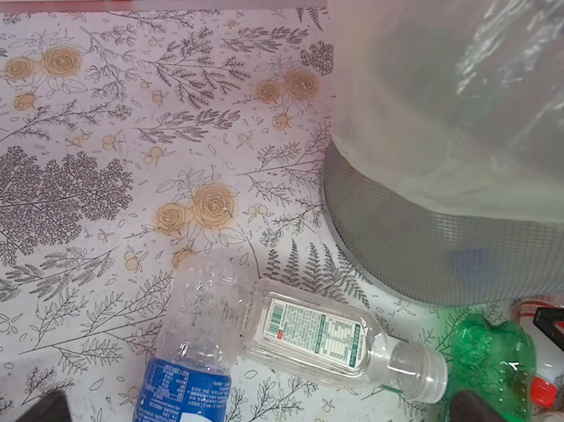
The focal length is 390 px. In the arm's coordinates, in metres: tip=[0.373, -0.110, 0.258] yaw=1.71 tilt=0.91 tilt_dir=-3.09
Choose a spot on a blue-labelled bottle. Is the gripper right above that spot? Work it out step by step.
Blue-labelled bottle: at (201, 342)
Going straight down, the gripper lands at: (227, 397)
Error right in the picture ≈ -0.020 m
Error up in the picture ≈ 0.034 m
Picture right, in the arm's axes = (cos(yaw), sin(yaw)) = (cos(1.71), sin(1.71)) = (-0.139, 0.990)
Picture up, in the arm's axes = (-sin(yaw), cos(yaw)) = (-0.990, -0.139)
Move = error right × picture right + error up × picture up = -0.020 × (-0.139, 0.990) + 0.034 × (-0.990, -0.139) = (-0.031, -0.025) m
New position = tip + move = (0.373, -0.110) + (-0.031, -0.025) = (0.342, -0.135) m
Distance to move = √((-0.031)² + (-0.025)²) = 0.040 m
Lined up (within 0.02 m)? 0.040 ≥ 0.02, so no
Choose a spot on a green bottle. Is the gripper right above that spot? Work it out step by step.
Green bottle: at (490, 354)
Going straight down, the gripper lands at: (227, 397)
Error right in the picture ≈ 0.222 m
Error up in the picture ≈ 0.027 m
Picture right, in the arm's axes = (cos(yaw), sin(yaw)) = (cos(1.71), sin(1.71)) = (-0.139, 0.990)
Picture up, in the arm's axes = (-sin(yaw), cos(yaw)) = (-0.990, -0.139)
Move = error right × picture right + error up × picture up = 0.222 × (-0.139, 0.990) + 0.027 × (-0.990, -0.139) = (-0.058, 0.216) m
New position = tip + move = (0.373, -0.110) + (-0.058, 0.216) = (0.315, 0.106) m
Distance to move = √((-0.058)² + 0.216²) = 0.224 m
Lined up (within 0.02 m)? 0.224 ≥ 0.02, so no
